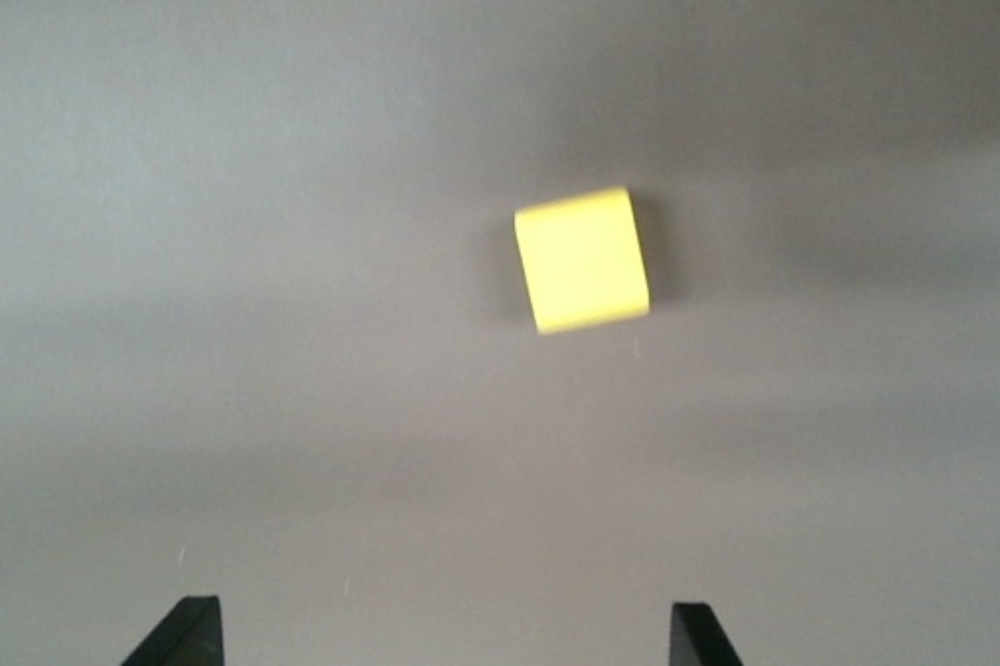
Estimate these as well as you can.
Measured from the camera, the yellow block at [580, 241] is 12.5 inches away.
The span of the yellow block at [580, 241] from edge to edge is 1.9 inches.
